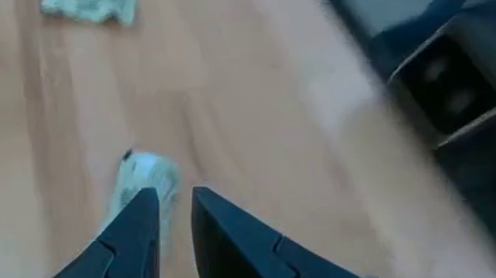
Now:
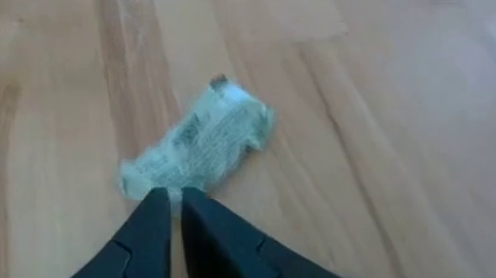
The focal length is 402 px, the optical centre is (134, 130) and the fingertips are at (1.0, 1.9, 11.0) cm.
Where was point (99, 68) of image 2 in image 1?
[22, 107]
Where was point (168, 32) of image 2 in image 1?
[78, 82]
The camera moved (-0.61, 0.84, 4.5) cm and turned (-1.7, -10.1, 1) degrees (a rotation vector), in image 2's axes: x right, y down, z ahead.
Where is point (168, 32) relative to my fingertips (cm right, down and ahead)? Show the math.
Same point in image 1: (78, 82)
Lens distortion: small
Without the rotation = (78, 82) rotated by (1.7, 10.1, -1) degrees = (148, 71)
Parallax in y = 71 - 32 = 39 px
Pixels from centre = 71 - 130 = -59 px
Depth = (focal length × move down - pixels from centre × move ahead) / parallax = (402 × 0.84 - (-59) × 4.5) / 39 = (337.68 - (-265.5)) / 39 = 603.18 / 39 = 15.5 cm
Right of the camera = (x - centre x) × depth / focal length = (168 - 134) × 15.5 / 402 = 1.3 cm
Down from the camera = (y - centre y) × depth / focal length = (32 - 130) × 15.5 / 402 = -3.8 cm
Offset = (right, down, depth) - fingertips = (1.3, -3.8, 15.5) - (1.0, 1.9, 11.0) = (0.3, -5.7, 4.5) cm
Between the fingers? no
